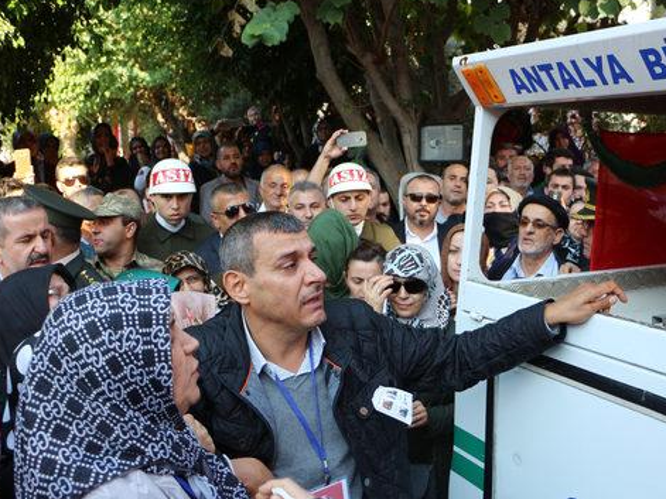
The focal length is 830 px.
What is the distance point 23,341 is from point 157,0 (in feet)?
44.7

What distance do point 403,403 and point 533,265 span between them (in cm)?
212

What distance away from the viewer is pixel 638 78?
2.21 m

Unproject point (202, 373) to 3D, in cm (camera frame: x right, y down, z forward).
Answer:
(-41, 39, 262)

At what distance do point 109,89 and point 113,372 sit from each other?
76.0ft

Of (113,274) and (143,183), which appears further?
(143,183)

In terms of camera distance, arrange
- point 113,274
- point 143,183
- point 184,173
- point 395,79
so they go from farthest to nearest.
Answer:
point 143,183 → point 395,79 → point 184,173 → point 113,274

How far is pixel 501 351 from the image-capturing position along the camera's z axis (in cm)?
270

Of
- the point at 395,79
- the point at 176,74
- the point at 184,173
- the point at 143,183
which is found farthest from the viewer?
the point at 176,74

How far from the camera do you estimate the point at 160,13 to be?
1823 cm

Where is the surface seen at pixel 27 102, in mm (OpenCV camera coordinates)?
(-3701, -1783, 10145)

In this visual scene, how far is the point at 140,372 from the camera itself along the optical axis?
1.78 metres

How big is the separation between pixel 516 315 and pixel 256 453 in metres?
0.93

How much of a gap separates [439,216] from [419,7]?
136 inches

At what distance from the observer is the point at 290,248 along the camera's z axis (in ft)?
8.87

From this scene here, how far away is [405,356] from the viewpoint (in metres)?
2.87

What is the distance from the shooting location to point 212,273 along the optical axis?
17.7ft

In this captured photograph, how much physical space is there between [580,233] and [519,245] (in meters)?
1.07

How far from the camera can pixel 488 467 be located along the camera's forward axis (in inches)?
115

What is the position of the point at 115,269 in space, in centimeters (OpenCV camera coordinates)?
(-131, 12, 503)

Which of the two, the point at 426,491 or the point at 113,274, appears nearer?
the point at 426,491

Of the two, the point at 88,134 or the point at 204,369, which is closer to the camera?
the point at 204,369

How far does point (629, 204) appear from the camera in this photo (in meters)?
3.24
